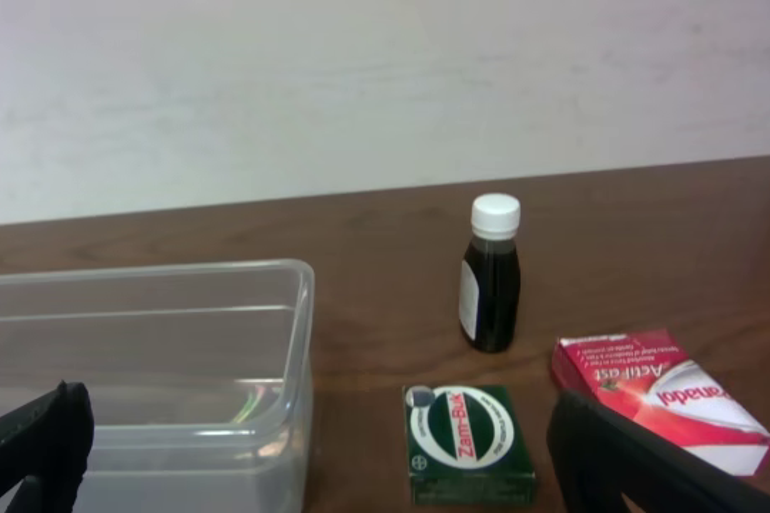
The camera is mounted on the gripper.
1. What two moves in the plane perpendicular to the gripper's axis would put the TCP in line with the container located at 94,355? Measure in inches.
6.6 to the left, then 5.4 down
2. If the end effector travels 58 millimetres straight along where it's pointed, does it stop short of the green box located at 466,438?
Yes
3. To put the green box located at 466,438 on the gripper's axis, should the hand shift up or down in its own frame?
down
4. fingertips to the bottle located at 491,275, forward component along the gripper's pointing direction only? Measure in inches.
8.0
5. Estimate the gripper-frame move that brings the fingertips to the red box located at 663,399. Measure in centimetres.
18.6 to the right, then 10.4 down, then 12.3 forward
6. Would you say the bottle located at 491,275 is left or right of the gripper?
right
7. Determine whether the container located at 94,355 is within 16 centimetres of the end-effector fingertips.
No
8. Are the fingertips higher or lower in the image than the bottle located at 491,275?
Lower
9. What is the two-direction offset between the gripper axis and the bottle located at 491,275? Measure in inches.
4.4 to the right, then 2.7 down
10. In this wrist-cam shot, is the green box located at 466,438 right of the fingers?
Yes
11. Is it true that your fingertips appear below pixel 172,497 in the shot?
No
